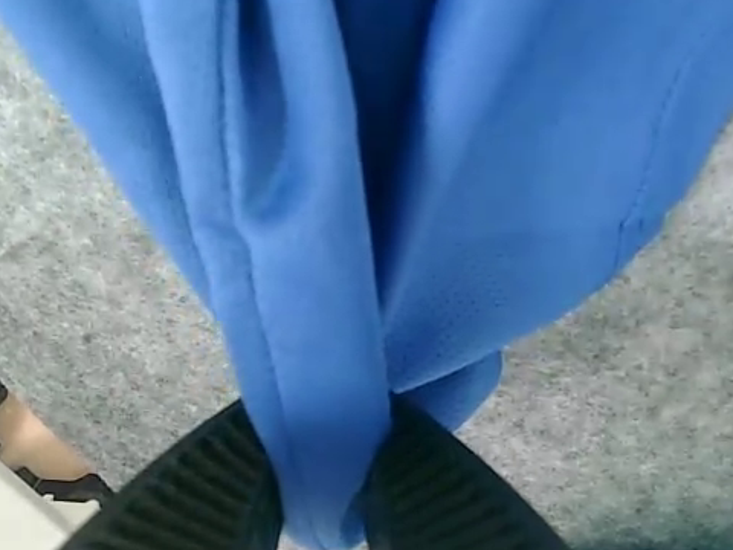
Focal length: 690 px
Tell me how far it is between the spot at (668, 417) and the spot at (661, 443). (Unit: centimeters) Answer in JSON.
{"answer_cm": 0.9}
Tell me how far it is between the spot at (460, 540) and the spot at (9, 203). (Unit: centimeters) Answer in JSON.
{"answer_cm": 13.6}
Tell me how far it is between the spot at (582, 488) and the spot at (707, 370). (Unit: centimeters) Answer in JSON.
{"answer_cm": 4.8}
